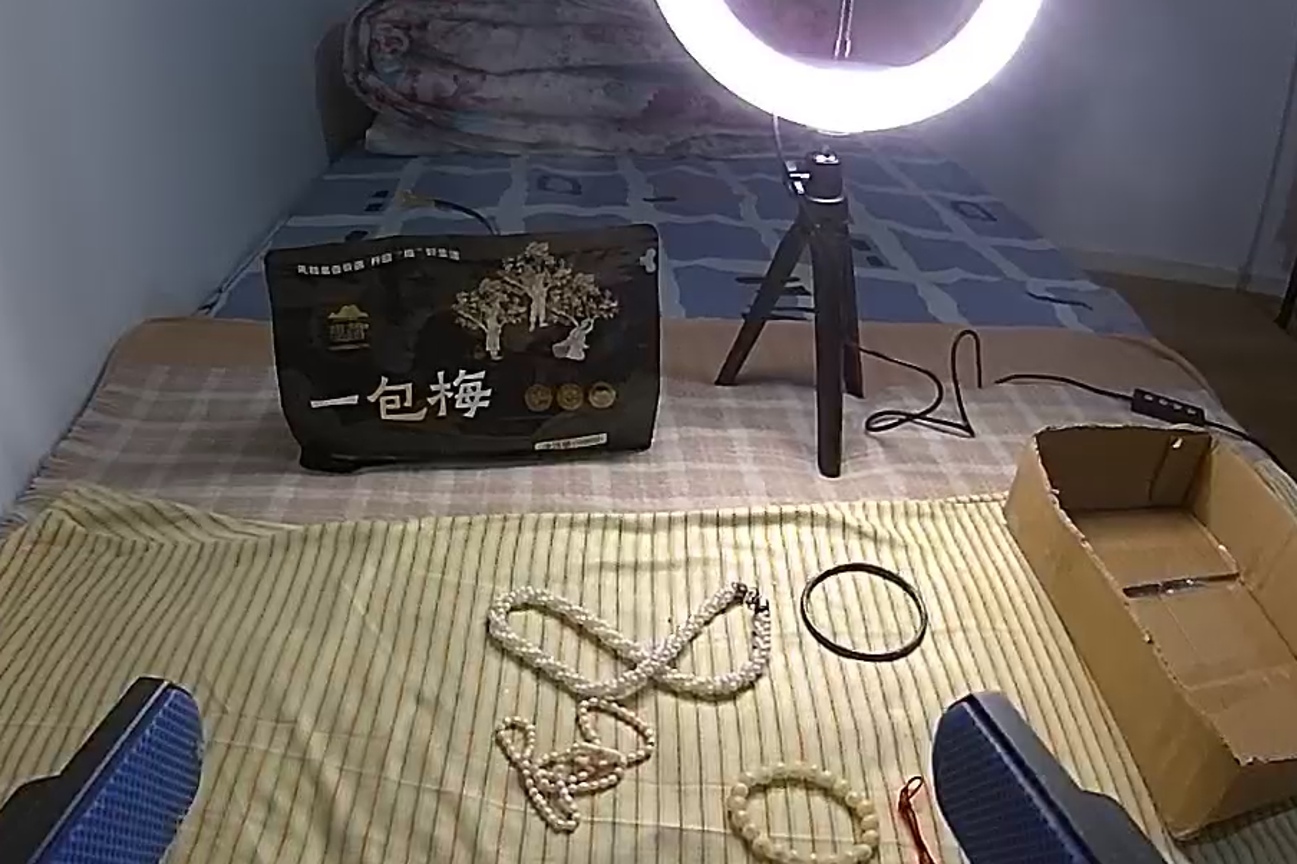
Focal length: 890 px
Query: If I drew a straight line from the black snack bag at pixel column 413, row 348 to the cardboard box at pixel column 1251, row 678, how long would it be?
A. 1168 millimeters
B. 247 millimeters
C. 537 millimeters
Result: C.
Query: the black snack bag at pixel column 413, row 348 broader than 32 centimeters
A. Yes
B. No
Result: B.
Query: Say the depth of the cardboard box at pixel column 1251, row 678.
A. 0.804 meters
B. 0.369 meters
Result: B.
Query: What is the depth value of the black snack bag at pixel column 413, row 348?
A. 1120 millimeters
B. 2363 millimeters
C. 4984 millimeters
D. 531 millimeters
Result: D.
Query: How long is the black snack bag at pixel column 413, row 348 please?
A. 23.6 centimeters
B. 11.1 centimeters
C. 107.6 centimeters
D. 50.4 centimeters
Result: A.
